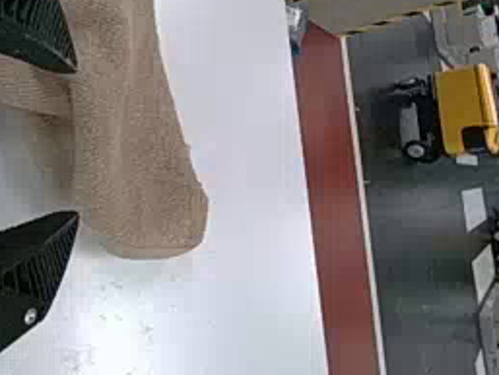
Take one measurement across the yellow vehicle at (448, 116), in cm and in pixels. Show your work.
Actual span: about 70.6 cm
Endpoints: (443, 73), (453, 154)
Span in pixels = sqrt((453 - 443)^2 + (154 - 73)^2) = 82 px
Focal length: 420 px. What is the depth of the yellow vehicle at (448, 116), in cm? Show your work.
Distance = focal length * actual span / span in pixels = 420 * 70.6 / 82 = 361.6 cm
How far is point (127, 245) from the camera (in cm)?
26.9
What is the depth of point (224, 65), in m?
0.42
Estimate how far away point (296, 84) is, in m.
2.32
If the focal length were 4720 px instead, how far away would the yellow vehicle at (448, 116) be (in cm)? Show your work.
Distance = focal length * actual span / span in pixels = 4720 * 70.6 / 82 = 4063.8 cm
